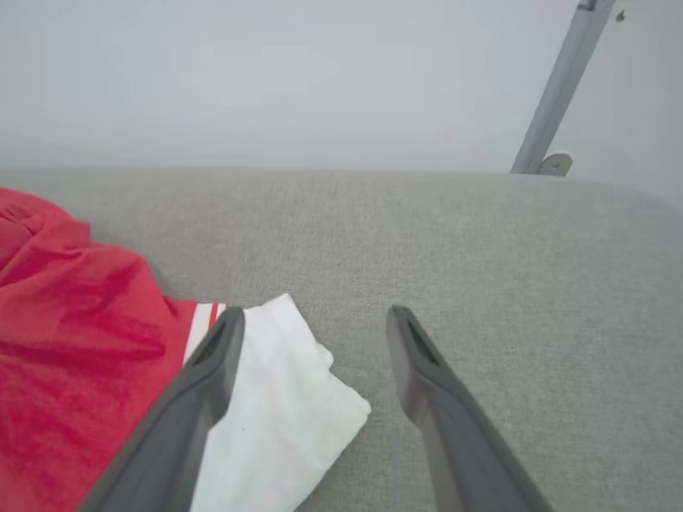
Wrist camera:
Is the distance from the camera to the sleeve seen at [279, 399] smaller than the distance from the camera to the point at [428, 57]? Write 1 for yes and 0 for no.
1
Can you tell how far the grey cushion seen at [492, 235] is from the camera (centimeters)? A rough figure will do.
Approx. 29 centimetres.
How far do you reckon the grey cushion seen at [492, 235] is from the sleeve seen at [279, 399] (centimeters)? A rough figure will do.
Approx. 21 centimetres.
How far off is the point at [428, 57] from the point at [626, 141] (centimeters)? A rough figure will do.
Approx. 34 centimetres.
